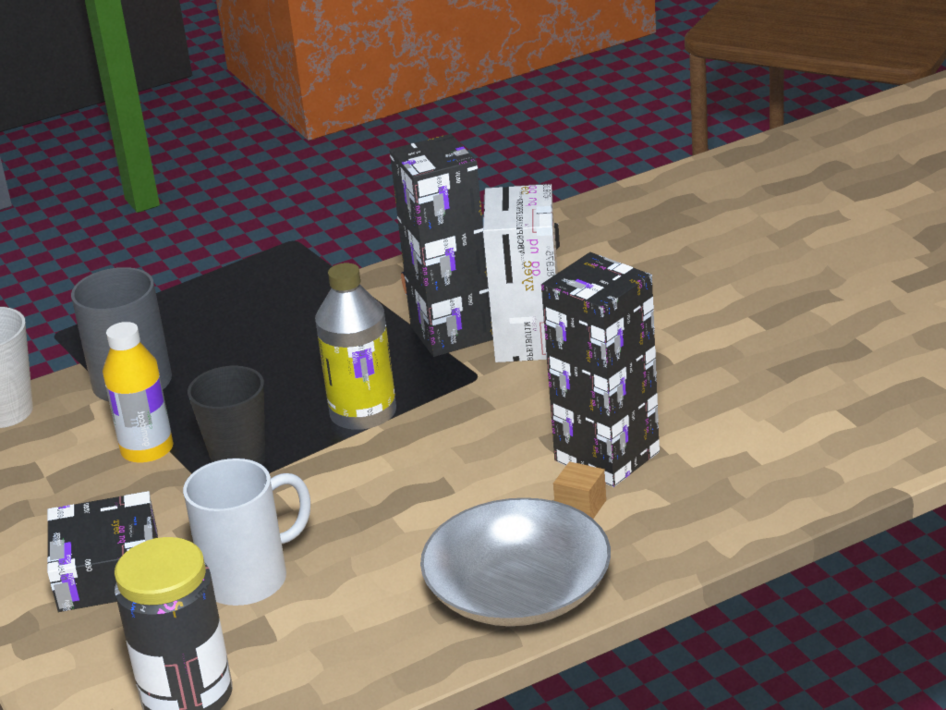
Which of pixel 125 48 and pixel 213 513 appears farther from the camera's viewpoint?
pixel 125 48

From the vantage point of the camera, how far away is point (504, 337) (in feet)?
6.74

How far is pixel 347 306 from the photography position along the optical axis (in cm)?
192.9

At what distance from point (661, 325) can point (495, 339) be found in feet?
0.59

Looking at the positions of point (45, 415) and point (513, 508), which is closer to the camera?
point (513, 508)

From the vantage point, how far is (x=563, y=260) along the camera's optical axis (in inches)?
87.96

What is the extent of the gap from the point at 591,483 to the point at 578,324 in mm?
146

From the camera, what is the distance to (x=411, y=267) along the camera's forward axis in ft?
6.80

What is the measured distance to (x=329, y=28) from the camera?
4.21 metres

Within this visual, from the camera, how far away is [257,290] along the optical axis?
223.4cm

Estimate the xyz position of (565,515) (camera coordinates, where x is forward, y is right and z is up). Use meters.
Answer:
(1.794, 0.083, -0.143)

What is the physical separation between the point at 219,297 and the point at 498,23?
229.8cm

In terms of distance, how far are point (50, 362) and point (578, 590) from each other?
6.884 feet

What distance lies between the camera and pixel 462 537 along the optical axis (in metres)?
1.79

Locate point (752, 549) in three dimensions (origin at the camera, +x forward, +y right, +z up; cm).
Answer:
(178.2, 24.7, -17.2)

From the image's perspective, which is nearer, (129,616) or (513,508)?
(129,616)

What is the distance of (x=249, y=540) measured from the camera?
174.4 centimetres
